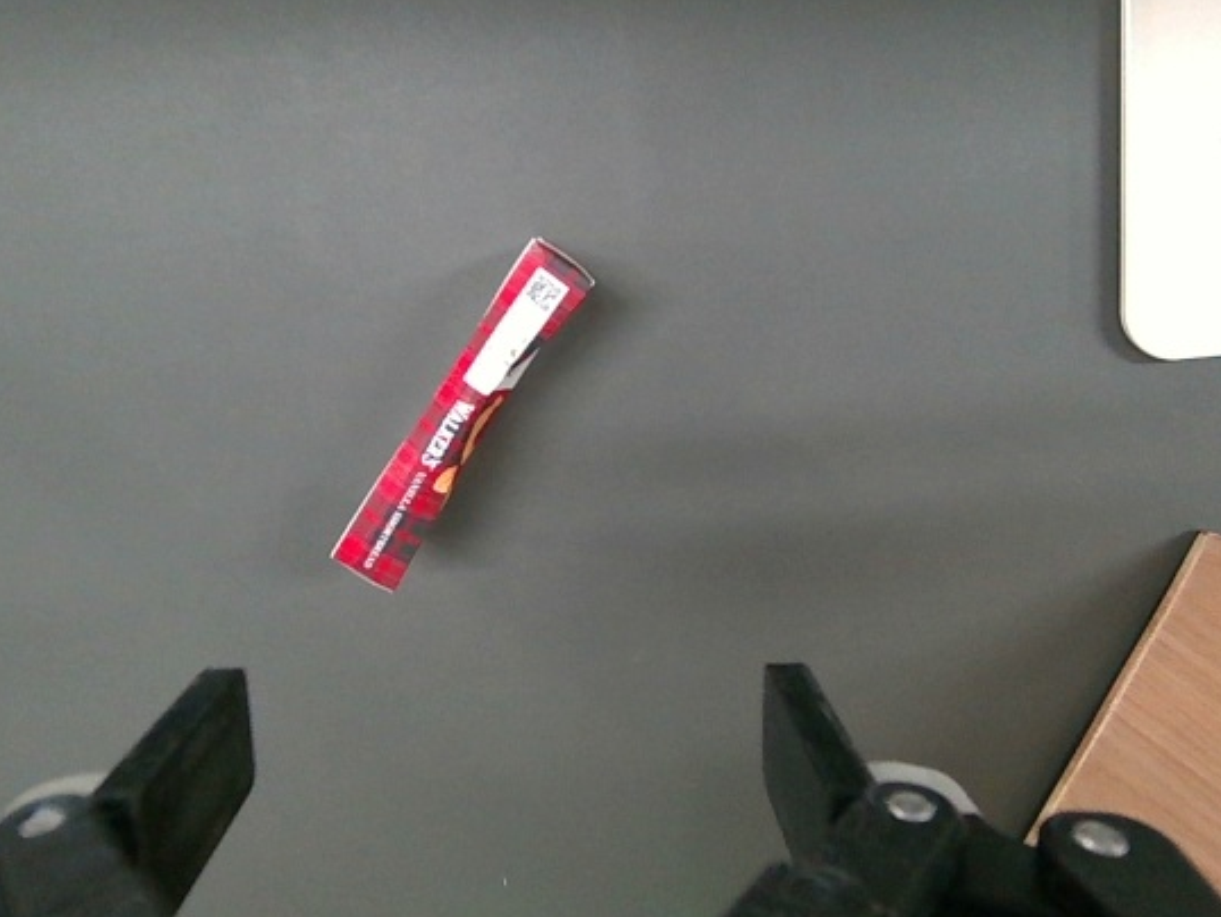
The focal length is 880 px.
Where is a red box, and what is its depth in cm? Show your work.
Location: (464, 414)
Edge pixels: (357, 576), (567, 254)
Apparent span = sqrt((567 - 357)**2 + (576 - 254)**2) = 384 px
Physical span ~ 22.5 cm
Depth = focal length * physical span / apparent span = 880 * 22.5 / 384 = 51.6 cm
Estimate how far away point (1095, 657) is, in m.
0.595
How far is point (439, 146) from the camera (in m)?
0.536
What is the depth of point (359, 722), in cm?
60.0
